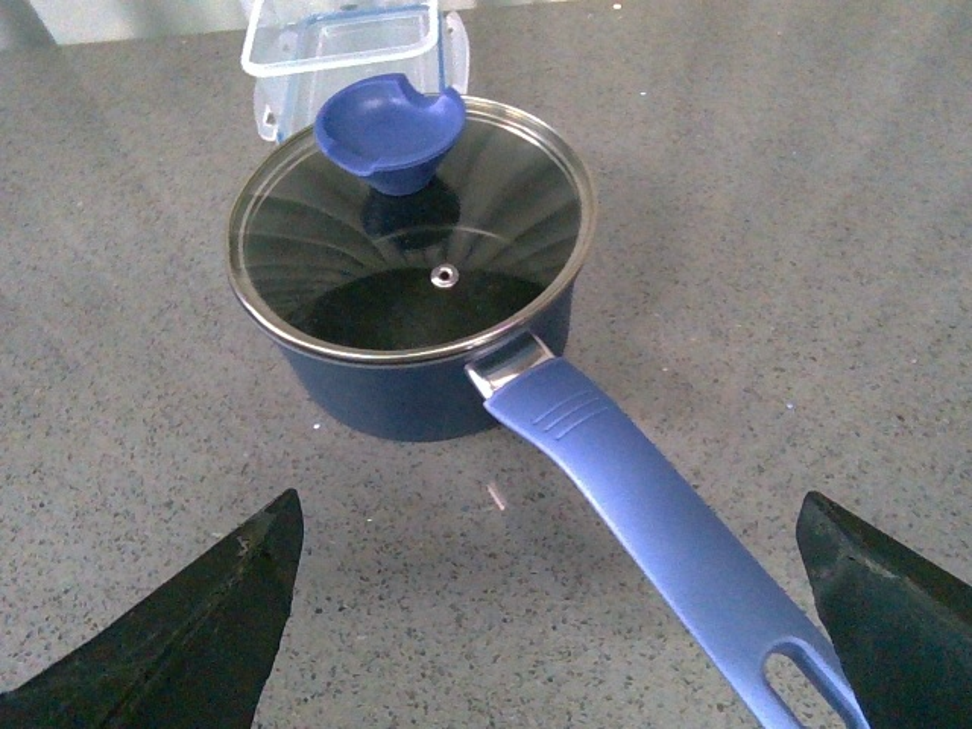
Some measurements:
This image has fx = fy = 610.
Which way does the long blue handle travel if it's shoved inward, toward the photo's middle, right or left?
Left
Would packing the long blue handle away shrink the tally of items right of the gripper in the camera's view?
Yes
